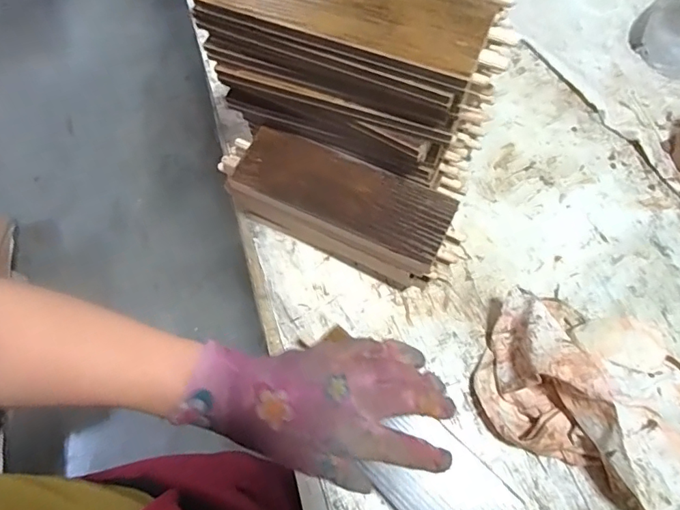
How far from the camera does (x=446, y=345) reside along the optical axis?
45.1cm

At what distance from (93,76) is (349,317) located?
5.868 feet

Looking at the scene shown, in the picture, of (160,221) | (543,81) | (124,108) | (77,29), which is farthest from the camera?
(77,29)

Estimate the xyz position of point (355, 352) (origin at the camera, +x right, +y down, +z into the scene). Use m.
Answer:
(0.012, 0.072, 0.372)

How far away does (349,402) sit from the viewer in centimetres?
34.0

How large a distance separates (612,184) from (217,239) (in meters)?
1.188

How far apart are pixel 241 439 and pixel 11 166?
1746 mm

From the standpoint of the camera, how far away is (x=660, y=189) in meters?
0.493

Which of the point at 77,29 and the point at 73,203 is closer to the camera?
the point at 73,203

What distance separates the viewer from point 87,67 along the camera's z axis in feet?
6.100

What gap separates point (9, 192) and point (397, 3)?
1.723 meters

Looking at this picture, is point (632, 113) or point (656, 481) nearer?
point (656, 481)

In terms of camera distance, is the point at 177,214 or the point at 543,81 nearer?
the point at 543,81

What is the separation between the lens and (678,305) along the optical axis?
0.455 meters

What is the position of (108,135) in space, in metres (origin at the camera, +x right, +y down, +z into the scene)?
(-0.801, -0.416, 1.718)

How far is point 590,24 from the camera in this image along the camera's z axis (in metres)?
0.573

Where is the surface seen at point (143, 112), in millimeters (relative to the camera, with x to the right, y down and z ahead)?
(-693, -504, 1736)

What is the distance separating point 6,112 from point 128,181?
0.591m

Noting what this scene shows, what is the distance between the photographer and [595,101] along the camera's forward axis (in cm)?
53.0

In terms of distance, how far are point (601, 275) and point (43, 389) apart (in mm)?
462

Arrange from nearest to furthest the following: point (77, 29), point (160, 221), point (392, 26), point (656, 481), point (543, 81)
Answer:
point (392, 26)
point (656, 481)
point (543, 81)
point (160, 221)
point (77, 29)

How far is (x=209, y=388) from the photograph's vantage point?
1.098 feet

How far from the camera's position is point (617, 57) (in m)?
0.550
